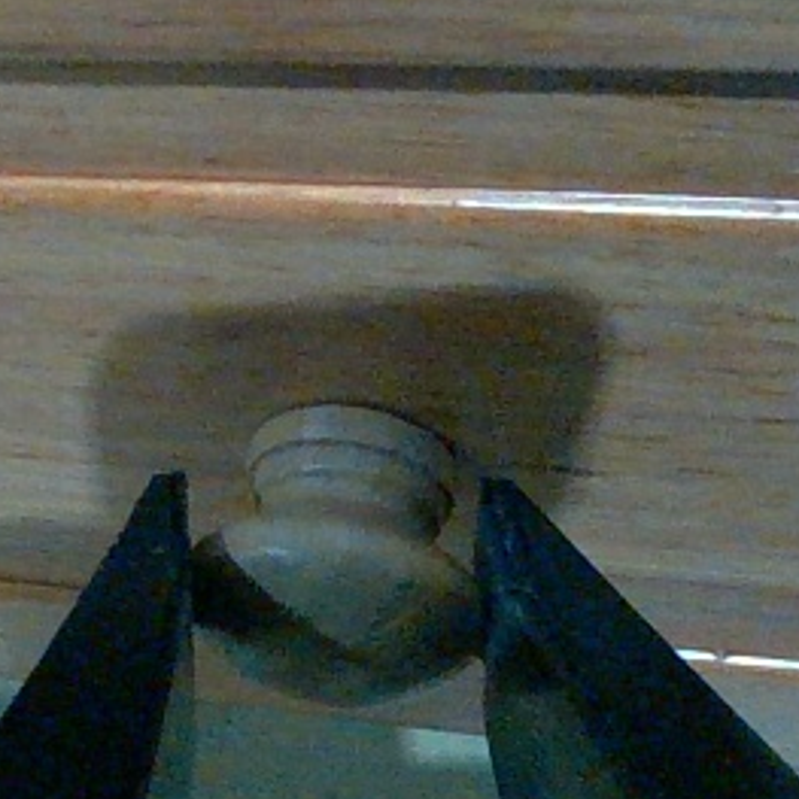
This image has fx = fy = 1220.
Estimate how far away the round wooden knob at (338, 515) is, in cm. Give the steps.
Actual size ~ 2.3 cm
Edges: (338, 405), (338, 703)
Size in the image = 703 - 405 = 298 px
Distance from the camera = focal length * actual size / size in the image = 1220 * 2.3 / 298 = 9.4 cm
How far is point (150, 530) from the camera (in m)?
0.083
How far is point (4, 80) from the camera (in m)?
0.081
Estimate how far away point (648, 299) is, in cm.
8.7
